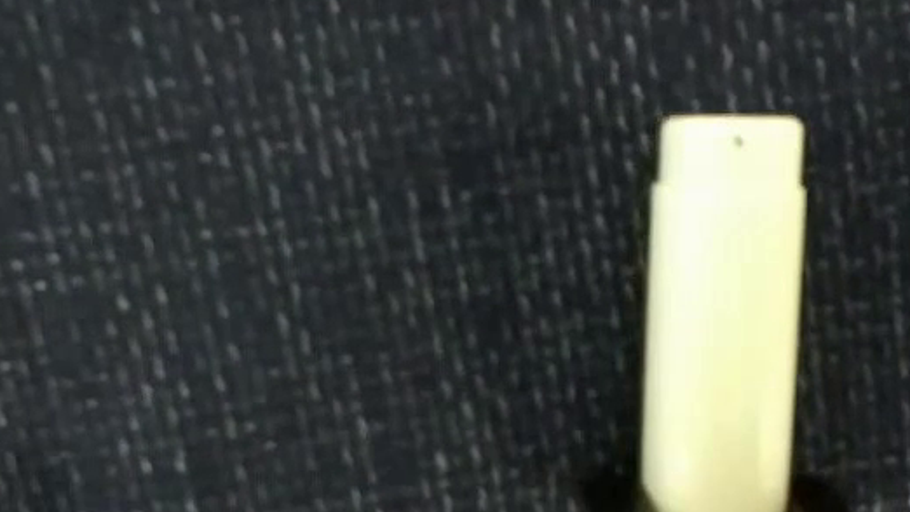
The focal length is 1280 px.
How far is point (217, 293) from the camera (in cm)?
15.4
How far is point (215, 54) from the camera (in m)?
0.147
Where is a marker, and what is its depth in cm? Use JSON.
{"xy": [722, 345], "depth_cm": 15.0}
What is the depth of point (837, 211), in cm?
15.7
